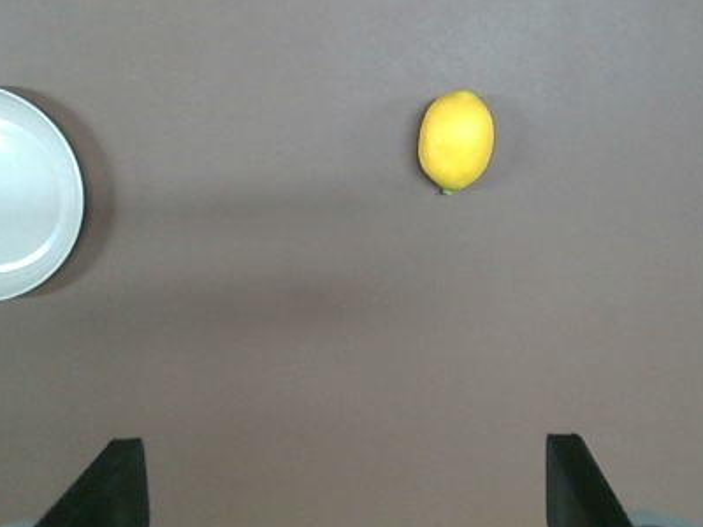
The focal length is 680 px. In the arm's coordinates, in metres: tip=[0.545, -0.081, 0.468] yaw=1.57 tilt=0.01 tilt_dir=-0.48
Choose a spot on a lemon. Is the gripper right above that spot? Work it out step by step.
Lemon: pixel (456, 129)
Spot straight below the gripper: (378, 197)
Gap right in the image ≈ 0.066 m
Gap up in the image ≈ 0.064 m
Image right, in the arm's axes = (cos(yaw), sin(yaw)) = (cos(1.57), sin(1.57)) = (0.001, 1.000)
Image up, in the arm's axes = (-sin(yaw), cos(yaw)) = (-1.000, 0.001)
Move = gap right × image right + gap up × image up = 0.066 × (0.001, 1.000) + 0.064 × (-1.000, 0.001) = (-0.064, 0.066) m
Target = tip + move = (0.545, -0.081) + (-0.064, 0.066) = (0.481, -0.015) m
Length of the move = √((-0.064)² + 0.066²) = 0.092 m
Lined up (within 0.02 m)? 0.092 ≥ 0.02, so no
